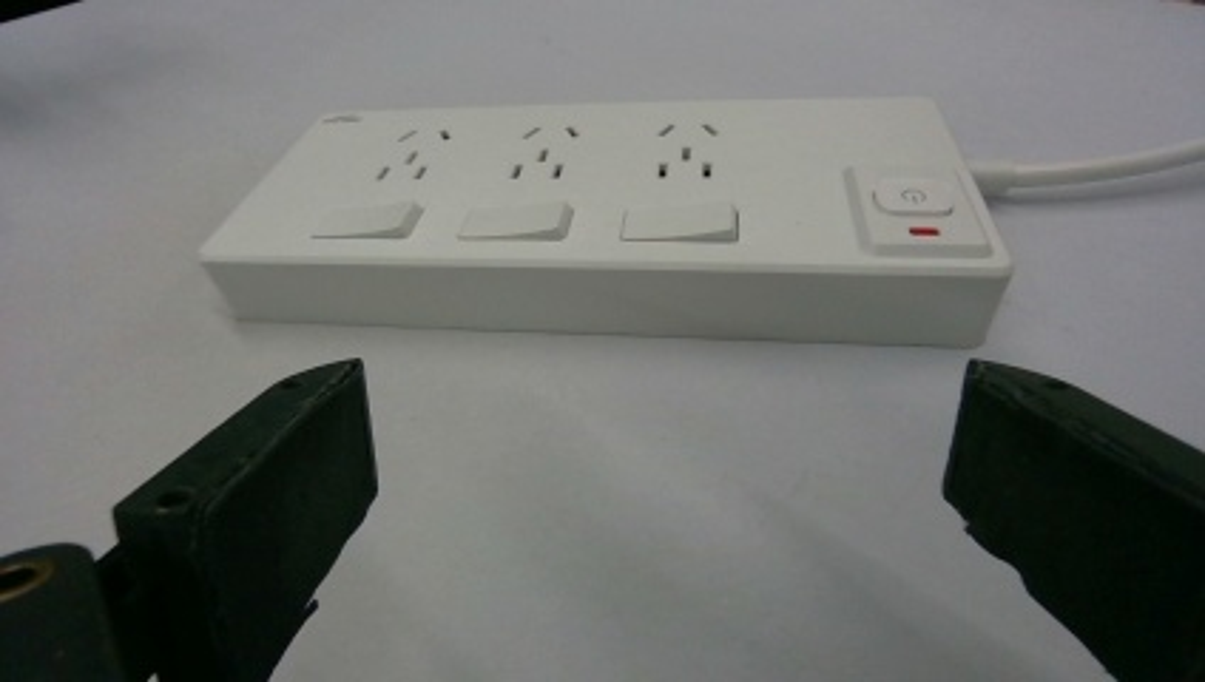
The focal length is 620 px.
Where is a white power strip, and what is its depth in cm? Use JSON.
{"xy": [700, 220], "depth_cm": 15.7}
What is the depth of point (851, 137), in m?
0.181
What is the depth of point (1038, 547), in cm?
7.4
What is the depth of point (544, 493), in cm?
13.7
